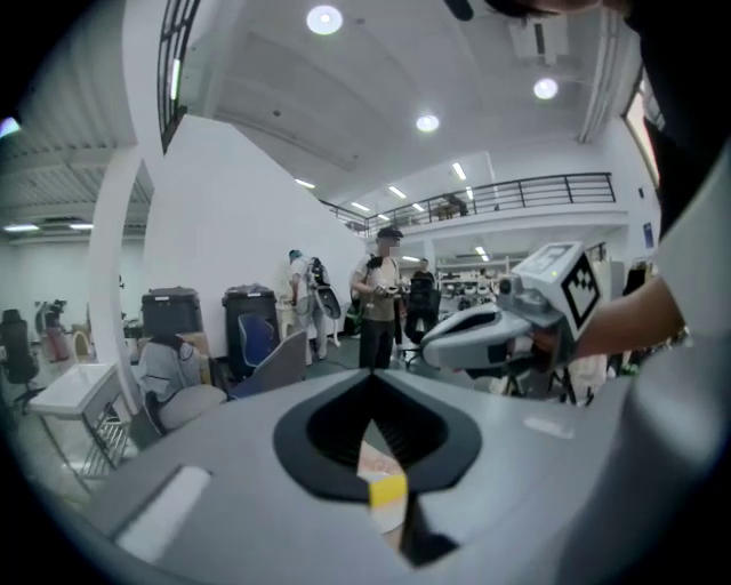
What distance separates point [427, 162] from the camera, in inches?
The depth is 218.6 in.
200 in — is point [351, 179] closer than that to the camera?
no
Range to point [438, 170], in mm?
Point [438, 170] sits about 6026 mm away.
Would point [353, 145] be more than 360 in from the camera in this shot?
no
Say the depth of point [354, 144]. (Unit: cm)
Estimated at 499.2 cm.
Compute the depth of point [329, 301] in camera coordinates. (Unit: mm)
It's about 2191 mm away.
